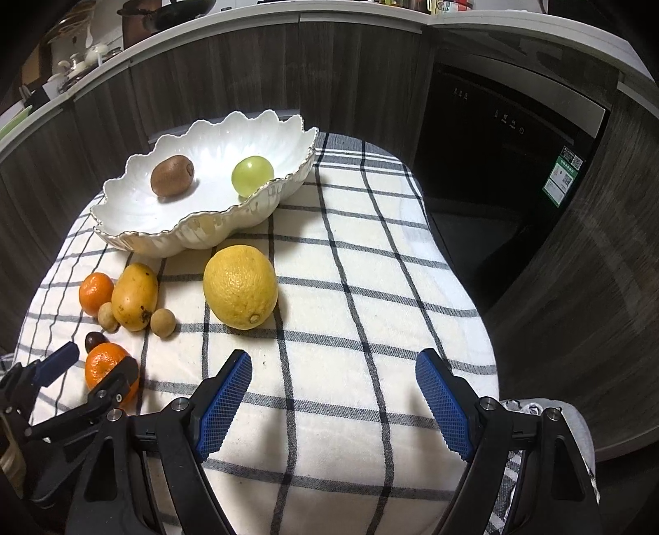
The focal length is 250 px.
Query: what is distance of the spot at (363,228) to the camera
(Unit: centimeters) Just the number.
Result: 25.3
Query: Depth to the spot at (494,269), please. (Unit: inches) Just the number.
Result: 17.1
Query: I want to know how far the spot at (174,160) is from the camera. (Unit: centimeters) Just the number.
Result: 24.6
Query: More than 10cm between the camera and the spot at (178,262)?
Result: Yes.
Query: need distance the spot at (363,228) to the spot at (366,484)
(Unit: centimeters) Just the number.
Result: 22.4
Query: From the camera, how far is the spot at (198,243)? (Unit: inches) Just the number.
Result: 7.3
